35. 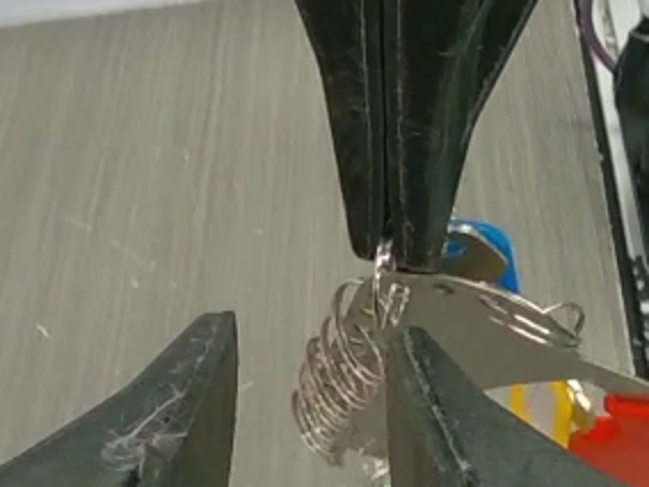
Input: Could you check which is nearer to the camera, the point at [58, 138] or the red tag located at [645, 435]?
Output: red tag located at [645, 435]
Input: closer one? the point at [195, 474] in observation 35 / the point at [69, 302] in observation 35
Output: point at [195, 474] in observation 35
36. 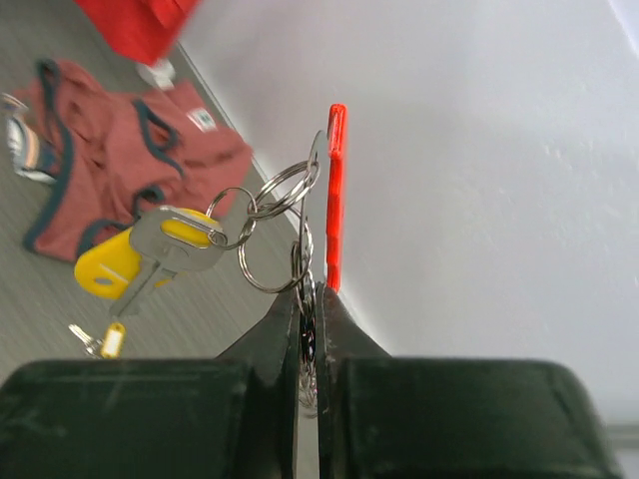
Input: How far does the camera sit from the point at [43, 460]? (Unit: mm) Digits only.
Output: 29
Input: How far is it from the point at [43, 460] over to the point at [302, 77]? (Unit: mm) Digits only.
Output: 728
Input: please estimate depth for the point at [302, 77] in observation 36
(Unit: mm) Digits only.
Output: 688
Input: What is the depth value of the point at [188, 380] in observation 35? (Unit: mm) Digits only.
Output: 111
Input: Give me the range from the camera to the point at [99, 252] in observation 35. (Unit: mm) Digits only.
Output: 659
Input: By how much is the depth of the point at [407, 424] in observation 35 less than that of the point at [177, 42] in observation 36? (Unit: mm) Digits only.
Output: 702
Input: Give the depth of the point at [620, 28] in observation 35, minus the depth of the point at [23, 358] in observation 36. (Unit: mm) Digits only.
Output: 231
